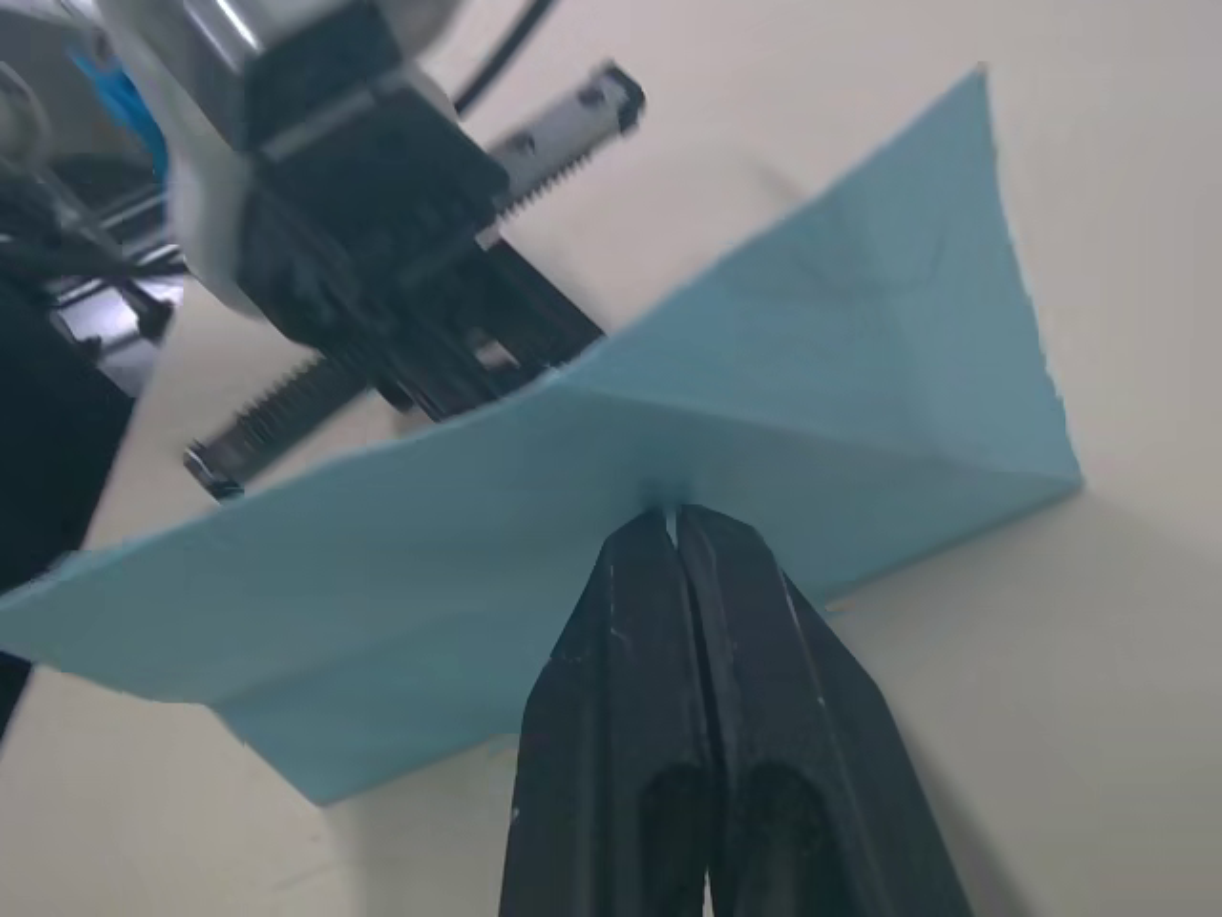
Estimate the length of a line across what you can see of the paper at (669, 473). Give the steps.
True size ~ 13.4 cm
Opposite edges: (222, 717), (1019, 284)
Apparent size = sqrt((1019 - 222)**2 + (717 - 284)**2) = 907 px
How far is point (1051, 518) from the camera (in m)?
0.122
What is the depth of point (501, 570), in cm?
10.1
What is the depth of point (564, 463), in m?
0.084
